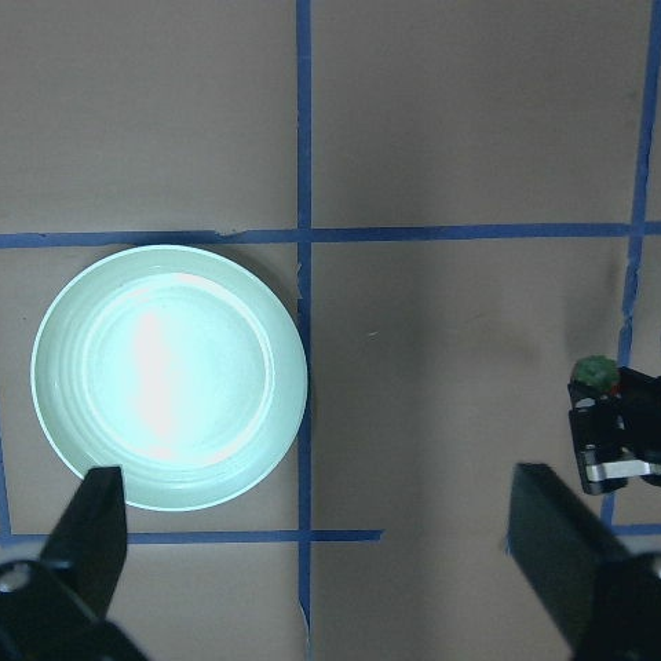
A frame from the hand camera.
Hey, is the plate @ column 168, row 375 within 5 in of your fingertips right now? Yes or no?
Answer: No
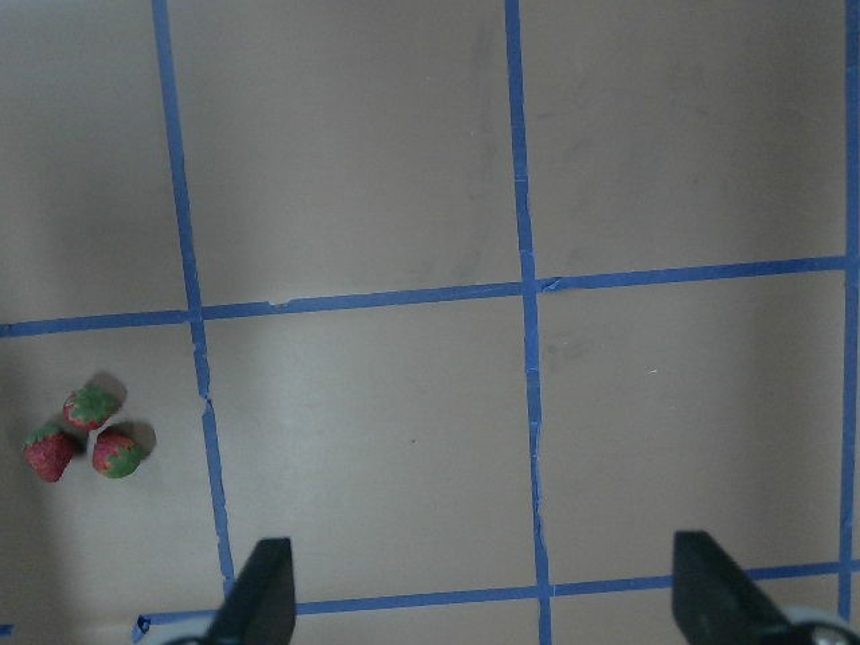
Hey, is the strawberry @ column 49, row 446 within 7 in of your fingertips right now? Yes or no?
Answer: No
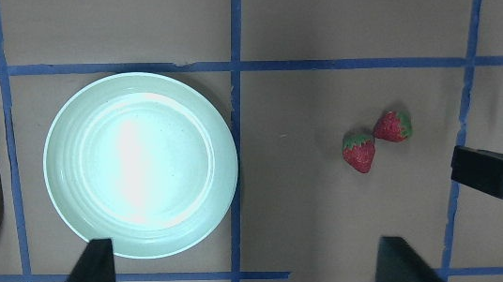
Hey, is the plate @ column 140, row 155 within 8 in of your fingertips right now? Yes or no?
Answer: No
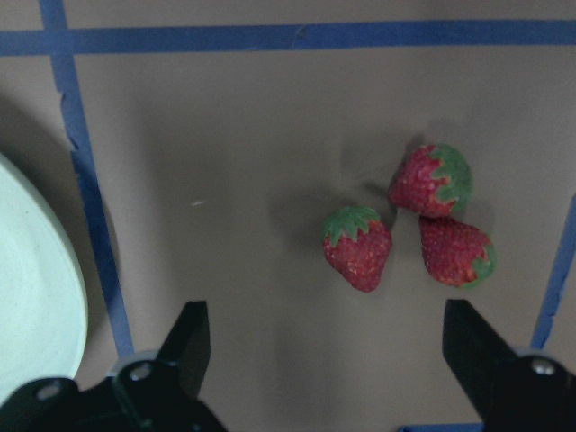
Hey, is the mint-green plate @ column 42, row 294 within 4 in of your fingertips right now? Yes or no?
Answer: No
